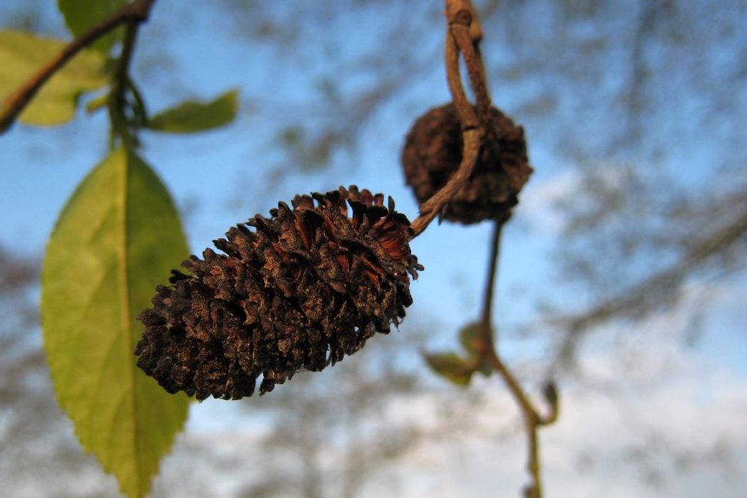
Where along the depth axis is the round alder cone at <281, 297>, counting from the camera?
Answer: 6.0 centimetres.
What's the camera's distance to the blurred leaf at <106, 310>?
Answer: 8.5 centimetres.
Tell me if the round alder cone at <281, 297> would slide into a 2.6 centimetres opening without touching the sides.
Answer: Yep.
